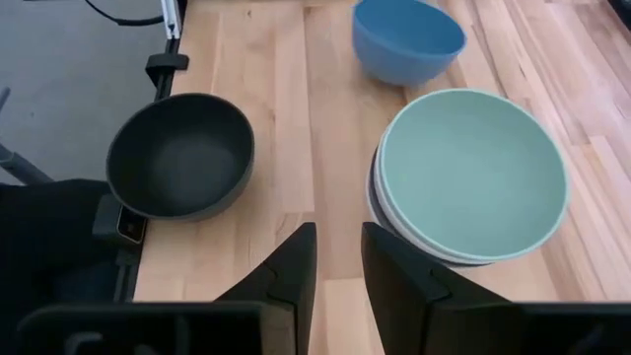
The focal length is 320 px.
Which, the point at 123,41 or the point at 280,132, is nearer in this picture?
the point at 280,132

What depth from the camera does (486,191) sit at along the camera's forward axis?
0.292 metres

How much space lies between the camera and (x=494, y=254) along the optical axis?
0.772ft

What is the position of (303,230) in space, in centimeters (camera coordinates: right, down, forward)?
(-0.3, 1.5, 9.7)

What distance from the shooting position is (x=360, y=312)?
322 millimetres

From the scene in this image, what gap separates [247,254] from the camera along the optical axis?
0.348 m

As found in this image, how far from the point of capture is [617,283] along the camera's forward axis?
33.7 cm

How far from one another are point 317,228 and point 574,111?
0.395 meters

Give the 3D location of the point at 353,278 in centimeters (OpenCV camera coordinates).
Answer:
(4.3, 10.4, 33.8)

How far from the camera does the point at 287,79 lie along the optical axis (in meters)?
0.462

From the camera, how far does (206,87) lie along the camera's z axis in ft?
1.497

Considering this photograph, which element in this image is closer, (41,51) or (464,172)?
(464,172)

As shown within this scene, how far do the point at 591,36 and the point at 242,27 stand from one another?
1.831ft

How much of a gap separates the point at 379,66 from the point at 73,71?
1680 mm

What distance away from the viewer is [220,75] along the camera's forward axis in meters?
0.466

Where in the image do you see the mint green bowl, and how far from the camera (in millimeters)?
[473,173], 301 millimeters

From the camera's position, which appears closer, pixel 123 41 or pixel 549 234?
pixel 549 234

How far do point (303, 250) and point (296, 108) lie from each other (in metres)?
0.375
